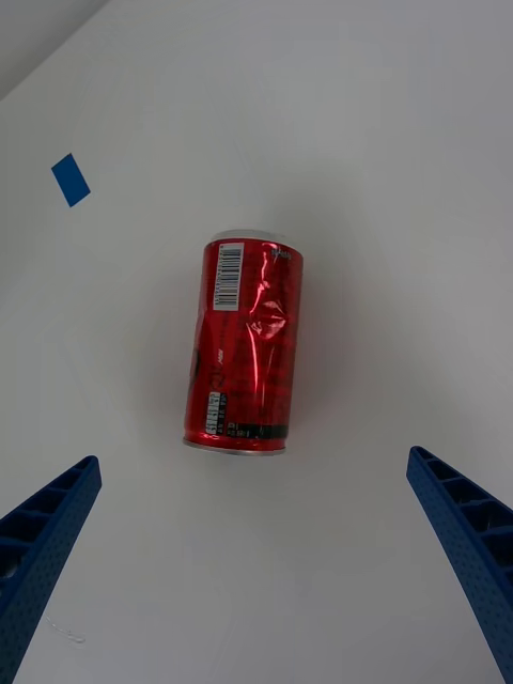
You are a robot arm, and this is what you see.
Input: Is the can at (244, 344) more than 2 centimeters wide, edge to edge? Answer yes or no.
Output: Yes
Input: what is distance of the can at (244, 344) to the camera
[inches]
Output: Approximately 7.6 inches
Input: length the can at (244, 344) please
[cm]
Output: Approximately 10.1 centimeters
